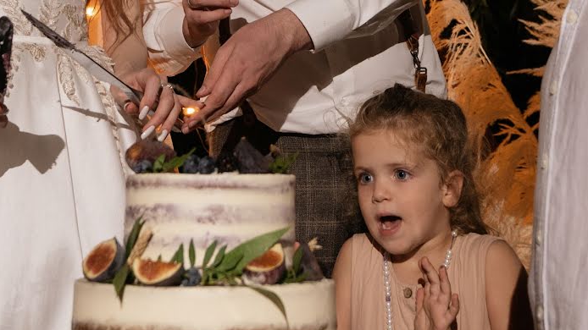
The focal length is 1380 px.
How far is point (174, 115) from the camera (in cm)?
194.1
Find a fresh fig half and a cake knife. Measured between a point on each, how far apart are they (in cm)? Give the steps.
Fresh fig half: pixel (158, 272), depth ≈ 130.2 cm
Cake knife: pixel (94, 65), depth ≈ 162.0 cm
Offset across the image ≈ 26.4 cm
Depth offset = 162.0 − 130.2 = 31.8 cm
Total distance = √(offset across the image² + depth offset²) = √(26.4² + 31.8²) = 41.3 cm
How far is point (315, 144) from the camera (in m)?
2.401
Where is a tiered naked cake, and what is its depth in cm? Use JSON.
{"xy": [202, 315], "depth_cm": 127.5}
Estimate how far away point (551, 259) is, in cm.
151.2
